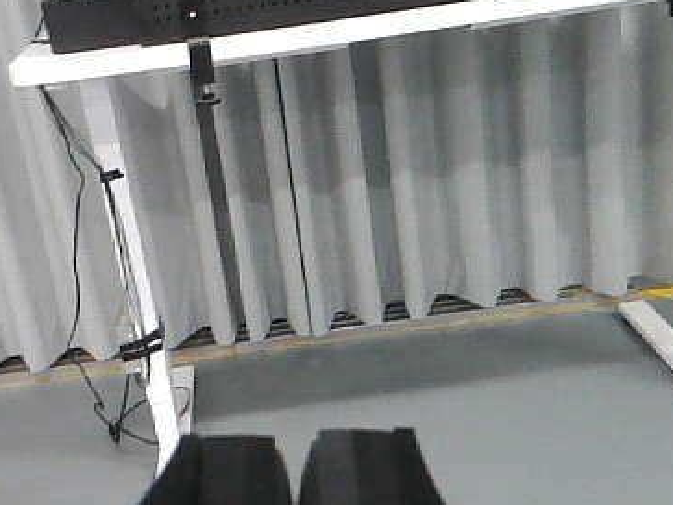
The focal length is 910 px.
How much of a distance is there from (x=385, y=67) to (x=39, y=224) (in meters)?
0.852

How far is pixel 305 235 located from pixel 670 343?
0.807 m

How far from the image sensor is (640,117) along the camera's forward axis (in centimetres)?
208.2

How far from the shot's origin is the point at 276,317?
217.4 cm

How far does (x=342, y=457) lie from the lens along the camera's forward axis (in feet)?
0.359

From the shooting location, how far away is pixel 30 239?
2.058 meters

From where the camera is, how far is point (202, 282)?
2118 mm

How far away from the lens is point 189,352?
7.046 feet

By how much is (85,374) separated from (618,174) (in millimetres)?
1296

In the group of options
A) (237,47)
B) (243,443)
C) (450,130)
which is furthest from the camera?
(450,130)

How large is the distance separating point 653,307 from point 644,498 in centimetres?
70.1

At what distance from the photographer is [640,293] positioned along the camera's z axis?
2.212 metres

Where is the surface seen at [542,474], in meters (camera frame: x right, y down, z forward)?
(0.360, 0.390, 1.619)

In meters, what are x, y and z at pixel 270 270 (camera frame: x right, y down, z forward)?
(-0.153, 0.043, 2.117)

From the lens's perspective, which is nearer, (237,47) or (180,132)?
(237,47)

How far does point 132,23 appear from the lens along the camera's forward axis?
1251 mm

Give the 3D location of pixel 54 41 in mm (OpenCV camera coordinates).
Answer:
(-388, -291, 1248)

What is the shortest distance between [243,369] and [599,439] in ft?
2.618

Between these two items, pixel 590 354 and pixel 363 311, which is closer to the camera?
pixel 590 354

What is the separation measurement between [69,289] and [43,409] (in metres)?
0.286

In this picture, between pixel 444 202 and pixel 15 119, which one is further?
pixel 444 202

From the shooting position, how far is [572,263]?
2.202 meters

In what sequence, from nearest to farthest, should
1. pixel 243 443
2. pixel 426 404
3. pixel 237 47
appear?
pixel 243 443 < pixel 237 47 < pixel 426 404
